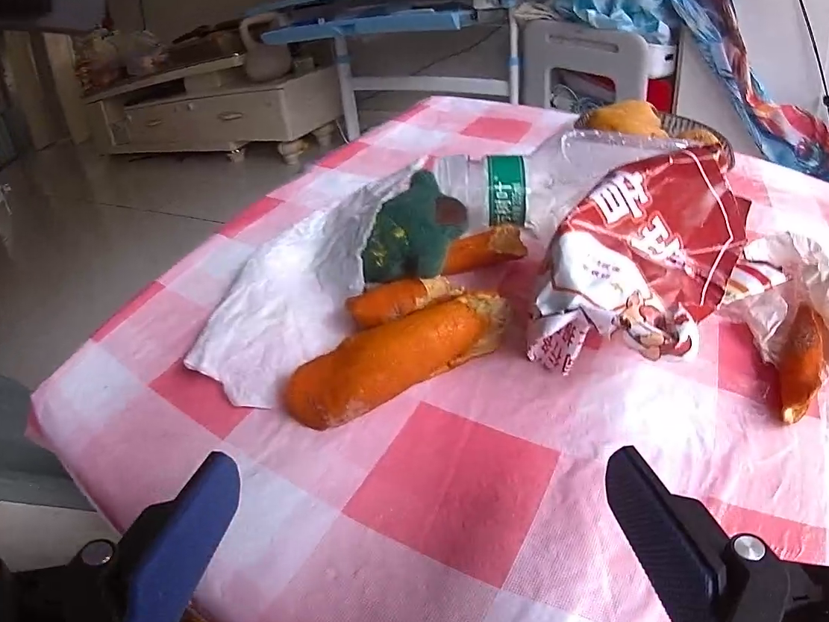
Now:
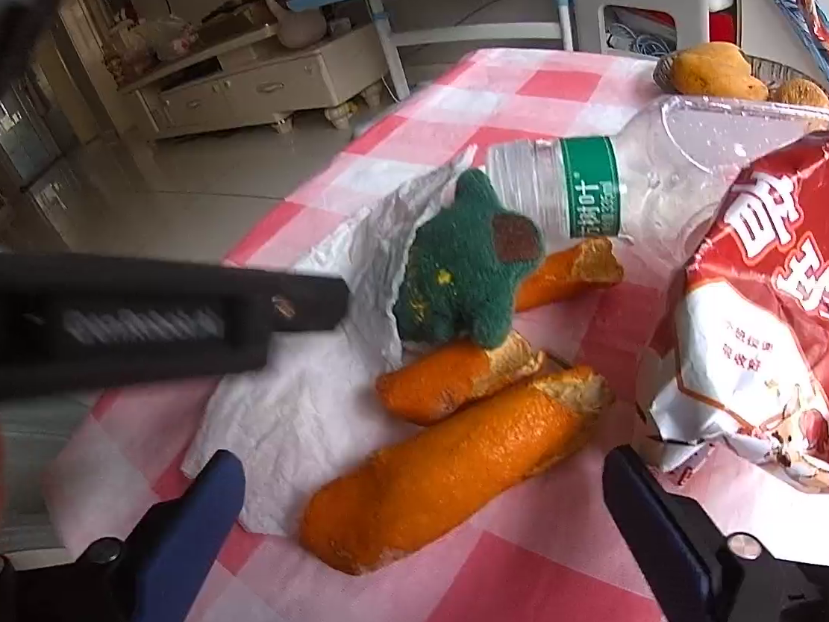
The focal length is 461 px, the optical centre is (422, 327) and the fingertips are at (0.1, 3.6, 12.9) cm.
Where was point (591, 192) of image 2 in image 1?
[505, 190]
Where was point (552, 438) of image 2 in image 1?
[470, 333]
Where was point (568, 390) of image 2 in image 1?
[482, 304]
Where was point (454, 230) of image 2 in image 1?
[408, 203]
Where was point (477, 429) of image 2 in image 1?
[419, 320]
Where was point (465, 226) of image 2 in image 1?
[416, 201]
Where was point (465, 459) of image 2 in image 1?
[412, 336]
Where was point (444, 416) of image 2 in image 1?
[395, 319]
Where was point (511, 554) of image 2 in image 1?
[441, 415]
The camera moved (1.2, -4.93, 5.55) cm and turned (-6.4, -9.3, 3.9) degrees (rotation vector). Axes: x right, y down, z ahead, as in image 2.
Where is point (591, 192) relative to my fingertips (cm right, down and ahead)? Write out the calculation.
Same point in image 1: (505, 190)
Lens distortion: large, but it has little effect on this depth
Without the rotation = (505, 190) rotated by (6.4, 9.3, -3.9) degrees = (578, 116)
Disparity in y = 116 - 192 = -76 px
Pixels from centre = 116 - 327 = -211 px
Depth = (focal length * move down - pixels from centre * move ahead) / disparity = (461 * (-4.93) - (-211) * 5.55) / (-76) = (-2272.73 - (-1171.05)) / (-76) = -1101.68 / (-76) = 14.5 cm
Right of the camera ~ 5.8 cm
Down from the camera ~ -4.6 cm
Offset = (right, down, depth) - fingertips = (5.8, -4.6, 14.5) - (0.1, 3.6, 12.9) = (5.7, -8.2, 1.6) cm
Between the fingers? no
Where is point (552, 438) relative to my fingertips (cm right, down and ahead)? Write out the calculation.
Same point in image 1: (470, 333)
Lens distortion: small
Without the rotation = (470, 333) rotated by (6.4, 9.3, -3.9) degrees = (547, 275)
Disparity in y = 275 - 438 = -163 px
Pixels from centre = 275 - 327 = -52 px
Depth = (focal length * move down - pixels from centre * move ahead) / disparity = (461 * (-4.93) - (-52) * 5.55) / (-163) = (-2272.73 - (-288.6)) / (-163) = -1984.13 / (-163) = 12.2 cm
Right of the camera ~ 3.6 cm
Down from the camera ~ 3.1 cm
Offset = (right, down, depth) - fingertips = (3.6, 3.1, 12.2) - (0.1, 3.6, 12.9) = (3.5, -0.5, -0.7) cm
Between the fingers? maybe
